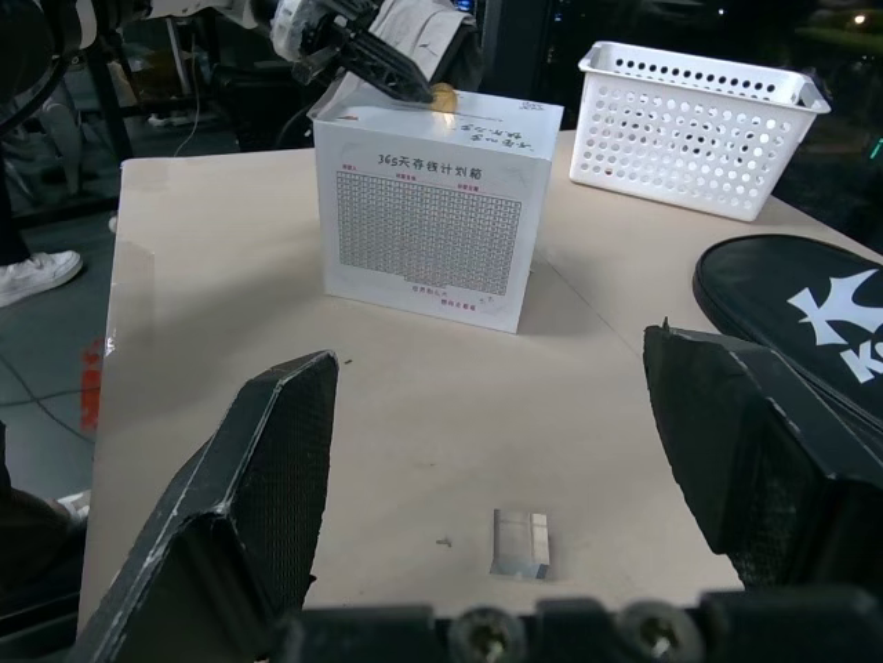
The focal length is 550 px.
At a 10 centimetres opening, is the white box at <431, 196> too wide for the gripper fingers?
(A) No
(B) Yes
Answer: B
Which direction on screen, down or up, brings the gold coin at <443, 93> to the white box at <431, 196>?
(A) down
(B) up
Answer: A
